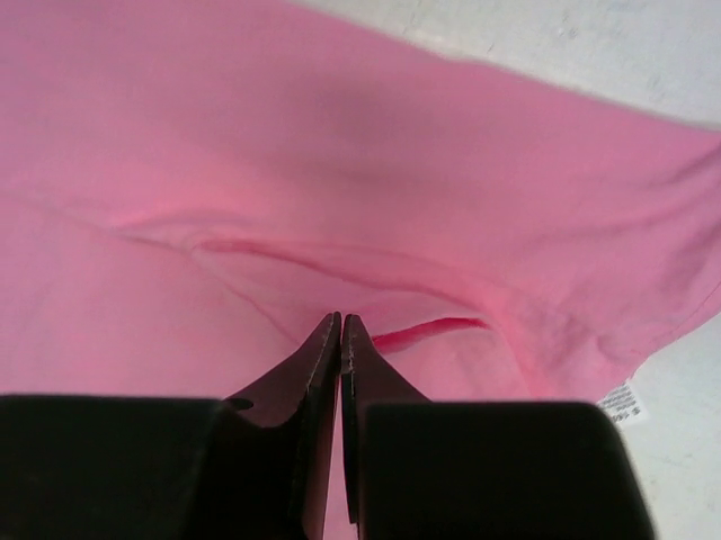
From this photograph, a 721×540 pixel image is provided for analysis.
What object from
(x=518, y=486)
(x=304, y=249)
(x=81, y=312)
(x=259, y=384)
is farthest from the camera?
(x=81, y=312)

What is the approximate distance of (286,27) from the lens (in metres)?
0.17

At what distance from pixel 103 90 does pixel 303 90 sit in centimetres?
8.8

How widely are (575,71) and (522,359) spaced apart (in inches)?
4.89

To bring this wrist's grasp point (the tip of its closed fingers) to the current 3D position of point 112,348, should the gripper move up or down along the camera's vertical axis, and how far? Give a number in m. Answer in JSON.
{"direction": "down", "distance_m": 0.021}

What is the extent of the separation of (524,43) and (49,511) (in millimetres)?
196

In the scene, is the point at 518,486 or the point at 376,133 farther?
the point at 376,133

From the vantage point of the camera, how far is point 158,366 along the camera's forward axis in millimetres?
228

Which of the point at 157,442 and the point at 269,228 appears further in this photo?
the point at 269,228

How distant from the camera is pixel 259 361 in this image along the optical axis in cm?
22.2

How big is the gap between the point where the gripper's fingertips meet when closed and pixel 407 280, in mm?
61

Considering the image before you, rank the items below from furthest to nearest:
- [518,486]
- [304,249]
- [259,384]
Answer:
[304,249] > [259,384] > [518,486]

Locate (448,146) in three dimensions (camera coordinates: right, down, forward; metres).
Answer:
(0.037, -0.054, 0.183)

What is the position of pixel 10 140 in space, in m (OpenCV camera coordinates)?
(-0.159, -0.062, 0.197)

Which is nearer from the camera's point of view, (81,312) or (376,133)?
(376,133)

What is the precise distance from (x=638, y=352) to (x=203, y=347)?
0.21 m

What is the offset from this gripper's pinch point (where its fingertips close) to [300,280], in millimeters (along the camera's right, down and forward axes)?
(-22, -15, 57)

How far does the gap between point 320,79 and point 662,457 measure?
0.25 metres

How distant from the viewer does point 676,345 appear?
0.20 metres

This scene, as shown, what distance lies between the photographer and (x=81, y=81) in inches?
7.37

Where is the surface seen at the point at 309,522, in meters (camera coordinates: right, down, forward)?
(-0.009, 0.043, 0.076)

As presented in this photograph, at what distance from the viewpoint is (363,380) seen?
90 mm

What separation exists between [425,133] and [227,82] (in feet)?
0.28

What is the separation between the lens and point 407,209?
193 millimetres

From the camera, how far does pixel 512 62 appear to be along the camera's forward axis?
0.17 meters

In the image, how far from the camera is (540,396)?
208 millimetres

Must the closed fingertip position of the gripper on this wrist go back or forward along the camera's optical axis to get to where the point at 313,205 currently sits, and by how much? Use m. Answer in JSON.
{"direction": "forward", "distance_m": 0.046}
